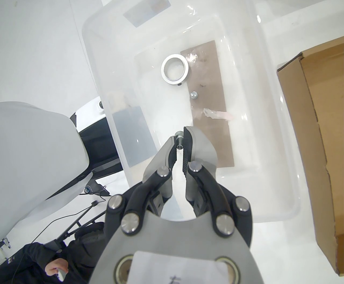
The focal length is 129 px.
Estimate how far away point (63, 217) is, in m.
1.428
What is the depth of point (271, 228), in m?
0.232
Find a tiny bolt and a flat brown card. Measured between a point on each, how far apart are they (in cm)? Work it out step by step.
Tiny bolt: at (193, 94), depth ≈ 22.1 cm
Flat brown card: at (212, 80), depth ≈ 21.9 cm
Offset in the image plane ≈ 3.9 cm
Depth offset = 22.1 - 21.9 = 0.2 cm
Total distance = sqrt(offset in the image plane^2 + depth offset^2) = sqrt(3.9^2 + 0.2^2) = 3.9 cm
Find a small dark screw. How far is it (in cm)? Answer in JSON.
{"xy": [179, 140], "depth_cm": 12.8}
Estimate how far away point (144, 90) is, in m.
0.252
